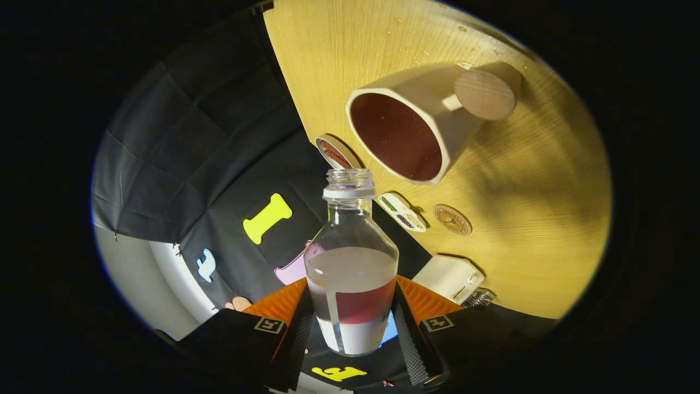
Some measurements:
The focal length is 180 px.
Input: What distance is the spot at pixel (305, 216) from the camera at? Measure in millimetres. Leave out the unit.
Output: 816
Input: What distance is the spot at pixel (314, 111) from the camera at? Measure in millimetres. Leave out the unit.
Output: 445
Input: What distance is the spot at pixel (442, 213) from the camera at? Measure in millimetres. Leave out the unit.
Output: 366
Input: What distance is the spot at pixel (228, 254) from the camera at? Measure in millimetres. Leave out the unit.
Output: 794
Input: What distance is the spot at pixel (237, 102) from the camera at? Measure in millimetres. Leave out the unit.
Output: 589
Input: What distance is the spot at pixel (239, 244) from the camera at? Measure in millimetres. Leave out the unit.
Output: 804
